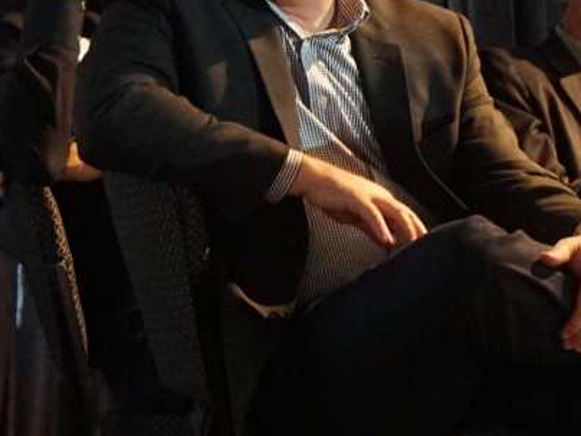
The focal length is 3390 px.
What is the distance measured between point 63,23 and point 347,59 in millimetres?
691

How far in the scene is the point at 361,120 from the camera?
4.06 meters

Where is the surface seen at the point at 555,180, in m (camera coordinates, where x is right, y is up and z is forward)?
(0.32, 0.05, 4.14)

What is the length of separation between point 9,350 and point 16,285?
13 centimetres

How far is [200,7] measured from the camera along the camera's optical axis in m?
3.91

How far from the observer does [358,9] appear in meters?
4.22

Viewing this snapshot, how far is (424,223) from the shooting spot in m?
4.06

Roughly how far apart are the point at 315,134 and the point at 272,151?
0.46 meters

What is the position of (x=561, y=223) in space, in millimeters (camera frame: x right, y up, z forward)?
(318, -7, 3973)

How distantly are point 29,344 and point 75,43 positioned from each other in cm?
222

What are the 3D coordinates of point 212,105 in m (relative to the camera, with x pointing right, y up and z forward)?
(-0.09, 0.13, 3.80)

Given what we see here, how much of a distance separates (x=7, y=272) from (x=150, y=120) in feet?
10.0

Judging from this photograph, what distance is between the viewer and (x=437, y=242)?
11.2 ft

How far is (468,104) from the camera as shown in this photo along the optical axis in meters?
4.27

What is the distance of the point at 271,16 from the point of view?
13.2 ft

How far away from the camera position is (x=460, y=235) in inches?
134

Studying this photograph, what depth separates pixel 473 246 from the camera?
338 centimetres

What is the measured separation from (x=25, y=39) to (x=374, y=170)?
30.9 inches
